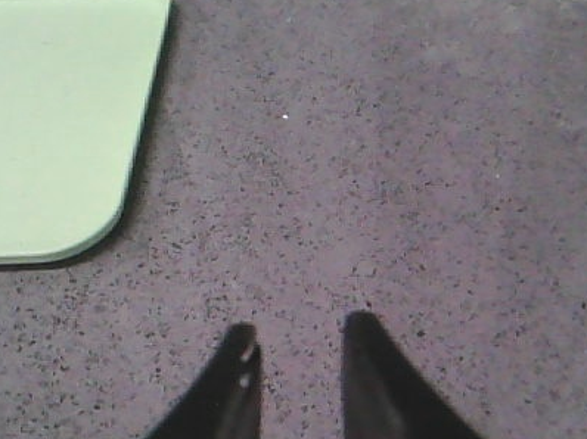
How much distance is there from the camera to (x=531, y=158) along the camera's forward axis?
38.9 cm

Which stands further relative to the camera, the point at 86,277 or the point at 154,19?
the point at 154,19

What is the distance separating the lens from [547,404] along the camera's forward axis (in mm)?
292

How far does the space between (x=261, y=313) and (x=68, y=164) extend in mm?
149

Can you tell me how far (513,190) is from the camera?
0.373 meters

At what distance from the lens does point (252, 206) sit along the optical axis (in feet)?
1.226

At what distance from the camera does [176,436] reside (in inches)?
3.19

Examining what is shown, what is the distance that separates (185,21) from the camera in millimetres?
504

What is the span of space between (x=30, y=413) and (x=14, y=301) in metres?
0.061

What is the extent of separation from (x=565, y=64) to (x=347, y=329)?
1.287 feet

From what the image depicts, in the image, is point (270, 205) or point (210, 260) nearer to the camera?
point (210, 260)

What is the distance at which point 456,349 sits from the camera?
0.310m

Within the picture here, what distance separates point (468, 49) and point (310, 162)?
148mm

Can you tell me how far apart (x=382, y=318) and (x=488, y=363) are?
0.156 ft

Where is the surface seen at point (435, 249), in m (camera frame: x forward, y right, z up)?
(0.348, 0.068, -0.014)

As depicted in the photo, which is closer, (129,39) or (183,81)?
(183,81)

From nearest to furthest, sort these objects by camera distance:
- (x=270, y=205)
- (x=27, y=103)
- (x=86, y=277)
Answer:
(x=86, y=277), (x=270, y=205), (x=27, y=103)

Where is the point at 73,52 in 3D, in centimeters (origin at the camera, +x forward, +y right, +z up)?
(47.6, -14.6, 11.1)

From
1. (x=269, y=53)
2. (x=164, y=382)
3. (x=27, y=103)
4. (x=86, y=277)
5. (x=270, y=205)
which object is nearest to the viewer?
(x=164, y=382)

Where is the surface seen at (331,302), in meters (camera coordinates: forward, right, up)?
(0.329, 0.017, -0.037)

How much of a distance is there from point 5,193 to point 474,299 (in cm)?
24.4

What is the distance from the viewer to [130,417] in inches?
11.66

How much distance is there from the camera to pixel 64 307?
1.099 feet
